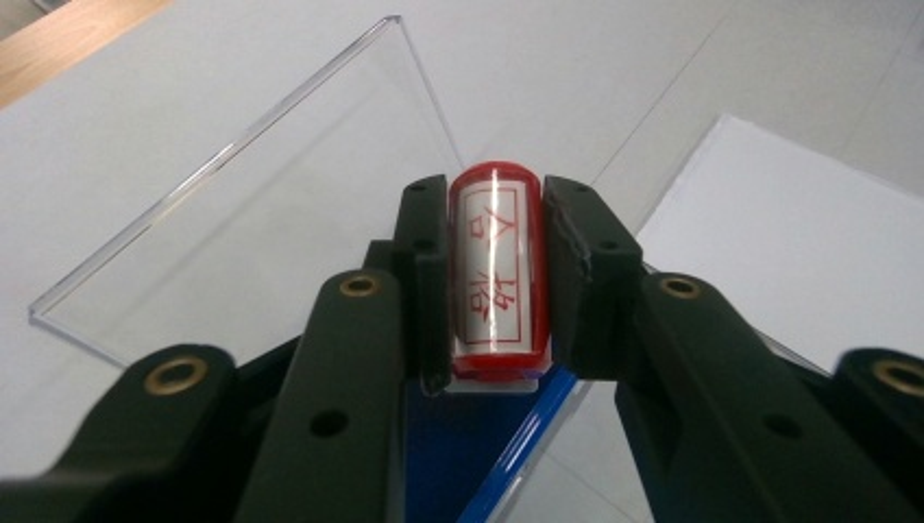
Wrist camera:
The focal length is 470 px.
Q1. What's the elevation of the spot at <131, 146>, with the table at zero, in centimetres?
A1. ~0.0 centimeters

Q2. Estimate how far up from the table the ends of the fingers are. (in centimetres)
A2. ~10.0 centimeters

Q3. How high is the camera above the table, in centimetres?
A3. ~19.4 centimeters

